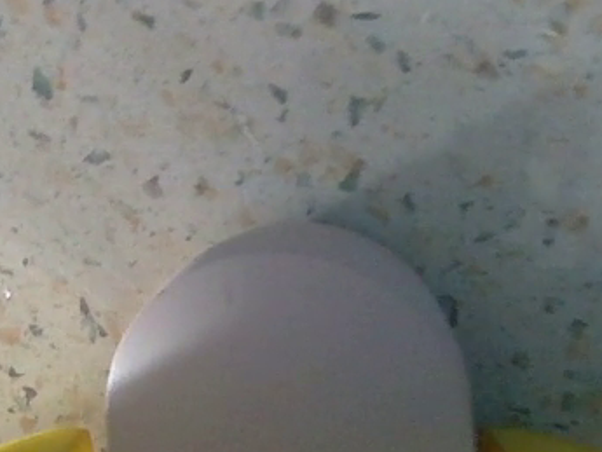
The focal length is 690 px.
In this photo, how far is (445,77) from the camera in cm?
8.6

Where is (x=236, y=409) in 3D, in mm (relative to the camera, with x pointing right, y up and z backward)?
(-7, -20, -76)

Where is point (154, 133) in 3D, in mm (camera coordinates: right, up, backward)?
(-20, 13, -93)

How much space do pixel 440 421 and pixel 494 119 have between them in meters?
0.037

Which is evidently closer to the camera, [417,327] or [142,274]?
[417,327]

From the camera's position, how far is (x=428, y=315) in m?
0.078

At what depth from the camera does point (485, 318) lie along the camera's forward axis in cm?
9.1

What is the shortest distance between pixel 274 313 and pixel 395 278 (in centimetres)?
1.5

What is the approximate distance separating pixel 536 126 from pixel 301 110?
30mm

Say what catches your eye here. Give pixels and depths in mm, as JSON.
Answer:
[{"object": "speckled beige table", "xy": [548, 46], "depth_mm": 84}]

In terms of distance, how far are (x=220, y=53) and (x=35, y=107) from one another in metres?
0.028

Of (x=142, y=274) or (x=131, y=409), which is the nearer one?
(x=131, y=409)

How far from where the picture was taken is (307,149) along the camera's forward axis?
90 millimetres

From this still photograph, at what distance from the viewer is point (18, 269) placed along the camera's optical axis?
9.9 centimetres

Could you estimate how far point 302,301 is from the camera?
0.250 ft

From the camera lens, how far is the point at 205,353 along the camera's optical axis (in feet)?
0.248

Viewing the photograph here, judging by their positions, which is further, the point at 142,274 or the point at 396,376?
the point at 142,274

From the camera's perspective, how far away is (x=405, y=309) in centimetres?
7.7
